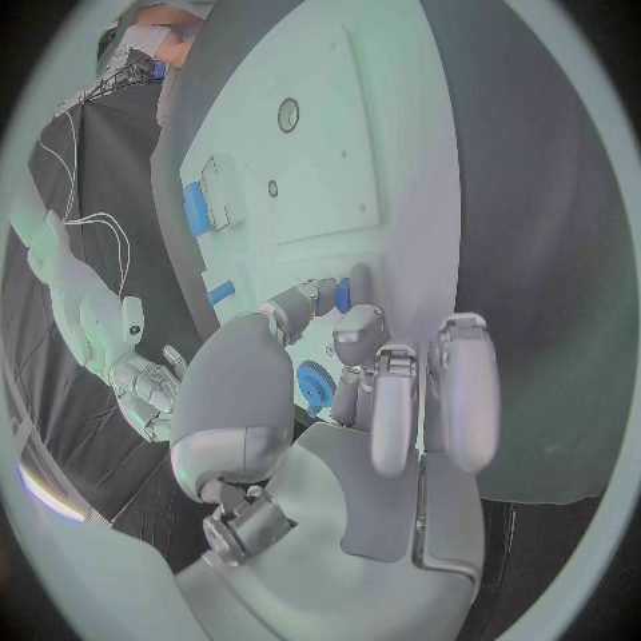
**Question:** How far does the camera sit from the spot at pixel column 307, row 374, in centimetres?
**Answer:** I'd say 22.2 centimetres.

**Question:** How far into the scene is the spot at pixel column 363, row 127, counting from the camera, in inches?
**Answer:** Around 3.2 inches.

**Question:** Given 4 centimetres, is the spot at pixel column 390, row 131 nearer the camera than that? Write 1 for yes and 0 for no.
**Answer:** 0

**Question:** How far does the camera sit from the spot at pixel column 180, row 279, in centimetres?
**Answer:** Maybe 47.5 centimetres.

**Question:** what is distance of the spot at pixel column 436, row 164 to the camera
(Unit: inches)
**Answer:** Roughly 3.0 inches.

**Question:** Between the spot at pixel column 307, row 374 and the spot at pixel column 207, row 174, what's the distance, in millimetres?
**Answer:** Just about 232 millimetres.

